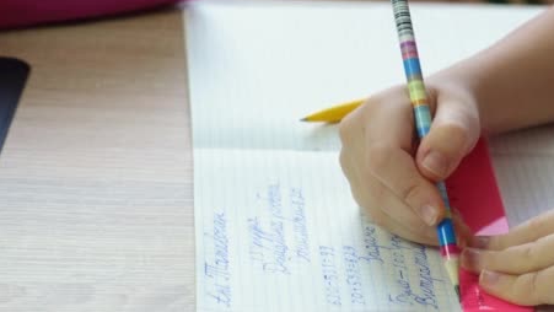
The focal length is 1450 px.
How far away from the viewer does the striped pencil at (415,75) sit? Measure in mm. That's 597 mm.
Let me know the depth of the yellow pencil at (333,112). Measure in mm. Depth: 661 mm.
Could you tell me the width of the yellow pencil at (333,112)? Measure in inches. Looks like 0.3 in.
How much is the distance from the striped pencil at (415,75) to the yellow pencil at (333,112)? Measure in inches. 2.9 in or so.
